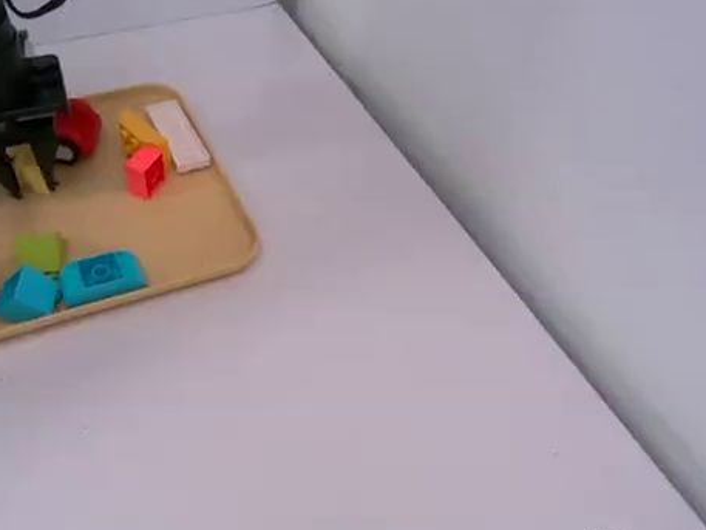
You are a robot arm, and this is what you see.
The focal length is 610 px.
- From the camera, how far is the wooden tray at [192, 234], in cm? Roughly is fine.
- Maybe 51 centimeters.
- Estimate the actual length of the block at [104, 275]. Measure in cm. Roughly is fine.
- That's around 6 centimeters.
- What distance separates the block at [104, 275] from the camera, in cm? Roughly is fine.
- It's roughly 45 centimeters from the lens.
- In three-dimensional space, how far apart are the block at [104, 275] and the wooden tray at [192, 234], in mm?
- It's about 92 millimeters.
